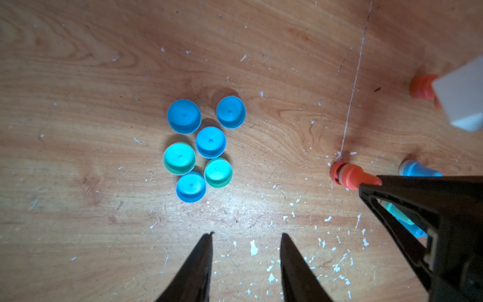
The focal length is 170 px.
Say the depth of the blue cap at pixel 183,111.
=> approximately 13.9 centimeters
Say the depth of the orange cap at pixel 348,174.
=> approximately 18.8 centimeters
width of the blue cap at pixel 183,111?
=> approximately 2.7 centimeters
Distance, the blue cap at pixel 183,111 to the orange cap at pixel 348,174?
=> approximately 18.1 centimeters
